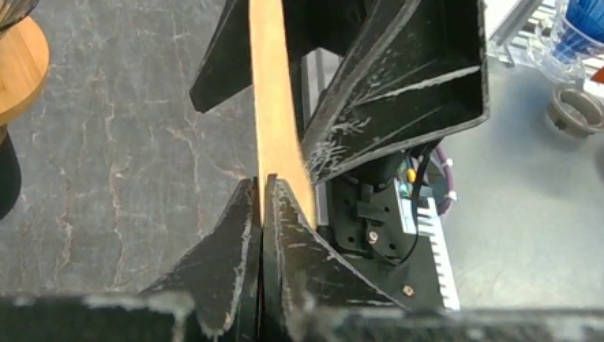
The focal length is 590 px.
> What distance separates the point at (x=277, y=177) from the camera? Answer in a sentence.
From the viewpoint of this photo, the point at (x=277, y=177) is 14.0cm away.
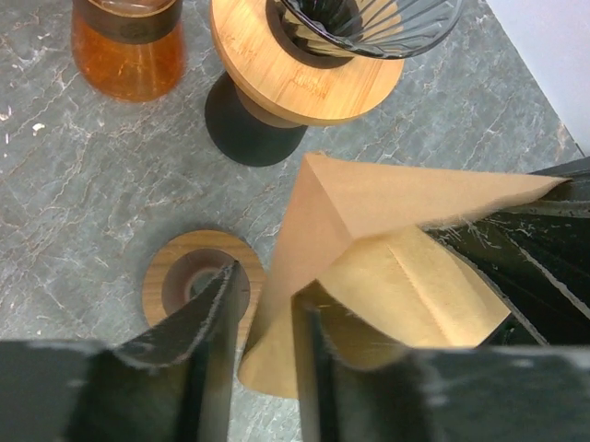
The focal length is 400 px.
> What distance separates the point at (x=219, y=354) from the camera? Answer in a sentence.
From the viewpoint of this photo, the point at (x=219, y=354) is 9.0cm away.
